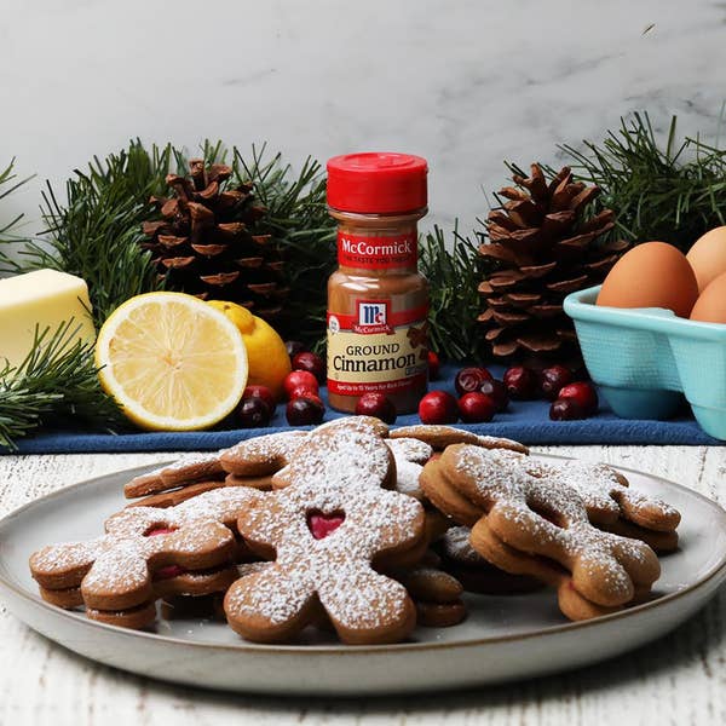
What is the length of the spice jar at pixel (376,280) at its widest or tallest, whichever is longer?
Answer:
Around 109 mm, longest side.
Planning a pinch grasp on the spice jar at pixel (376,280): how wide is it?
Answer:
Close to 41 mm.
What width must the gripper clear to close on the pine cone at pixel (541,263)?
Answer:
Around 57 mm across.
